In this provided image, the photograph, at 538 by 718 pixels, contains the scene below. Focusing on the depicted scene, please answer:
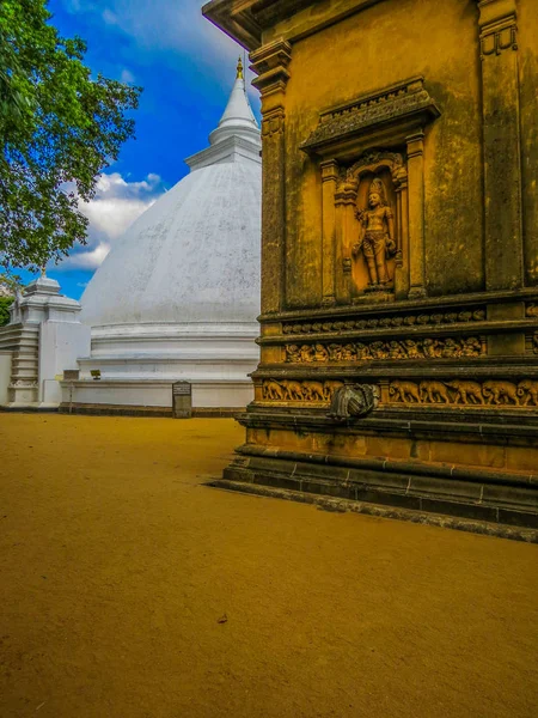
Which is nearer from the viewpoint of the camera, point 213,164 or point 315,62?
point 315,62

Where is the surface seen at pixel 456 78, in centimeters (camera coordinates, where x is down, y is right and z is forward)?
(-279, 186, 520)

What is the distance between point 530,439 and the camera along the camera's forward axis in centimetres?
430

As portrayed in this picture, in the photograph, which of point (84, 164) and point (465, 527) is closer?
point (465, 527)

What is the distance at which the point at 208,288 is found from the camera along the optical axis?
60.7 feet

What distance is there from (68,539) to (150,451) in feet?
14.9

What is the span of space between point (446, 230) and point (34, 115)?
6.58 metres

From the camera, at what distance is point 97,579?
10.7 feet

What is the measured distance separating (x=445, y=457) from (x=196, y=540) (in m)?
2.33

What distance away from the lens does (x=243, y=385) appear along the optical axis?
52.5ft

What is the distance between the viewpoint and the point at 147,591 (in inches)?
121

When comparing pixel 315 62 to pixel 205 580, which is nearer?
pixel 205 580

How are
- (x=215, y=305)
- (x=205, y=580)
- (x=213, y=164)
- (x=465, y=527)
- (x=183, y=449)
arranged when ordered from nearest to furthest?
(x=205, y=580)
(x=465, y=527)
(x=183, y=449)
(x=215, y=305)
(x=213, y=164)

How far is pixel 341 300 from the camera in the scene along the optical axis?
5879 mm

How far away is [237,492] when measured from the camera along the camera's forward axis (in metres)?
5.66

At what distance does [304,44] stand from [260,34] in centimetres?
106

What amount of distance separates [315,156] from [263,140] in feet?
2.98

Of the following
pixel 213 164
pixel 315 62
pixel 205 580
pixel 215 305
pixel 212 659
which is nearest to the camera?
pixel 212 659

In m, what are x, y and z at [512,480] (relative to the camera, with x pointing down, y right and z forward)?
(0.99, 1.98, 4.26)

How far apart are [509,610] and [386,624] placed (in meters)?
0.71

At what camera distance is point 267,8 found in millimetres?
6633

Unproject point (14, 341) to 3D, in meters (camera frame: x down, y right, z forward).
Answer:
(-0.66, -9.68, 19.91)

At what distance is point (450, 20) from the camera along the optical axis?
527 centimetres
